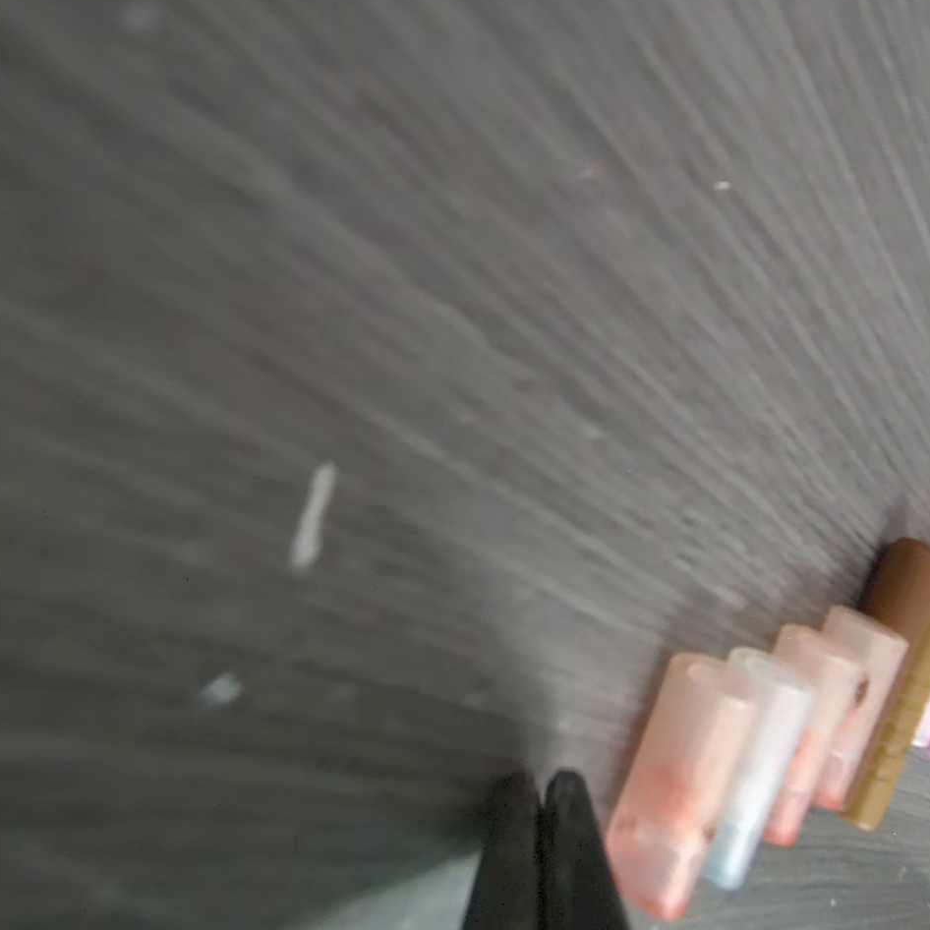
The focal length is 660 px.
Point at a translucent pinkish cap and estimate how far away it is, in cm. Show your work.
Location: (699, 726)
Edge pixels: (632, 767), (723, 802)
Apparent size = √((723 − 632)² + (802 − 767)²) = 97 px
Actual size ≈ 1.5 cm
Distance from the camera = focal length × actual size ÷ apparent size = 660 × 1.5 ÷ 97 = 10.2 cm
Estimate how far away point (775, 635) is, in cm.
13.1
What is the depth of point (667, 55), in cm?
7.6
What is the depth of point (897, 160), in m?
0.110
